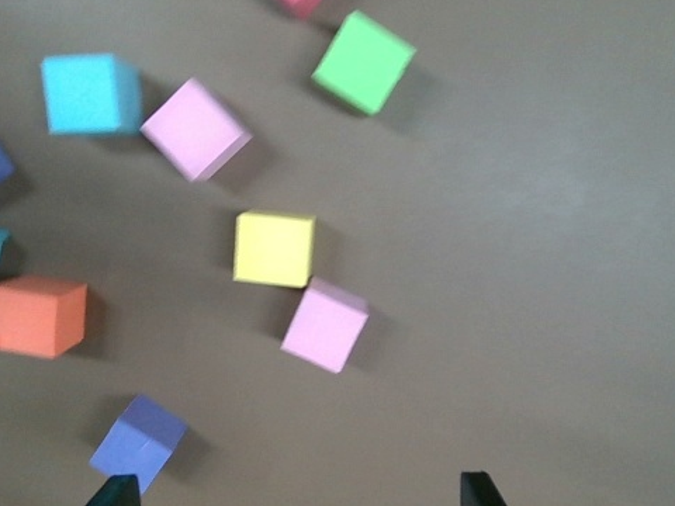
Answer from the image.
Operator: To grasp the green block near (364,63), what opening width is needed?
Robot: It's about 2.4 inches across.
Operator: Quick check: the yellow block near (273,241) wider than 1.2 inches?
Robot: Yes.
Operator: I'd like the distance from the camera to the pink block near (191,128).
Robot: The pink block near (191,128) sits about 18.3 inches away.
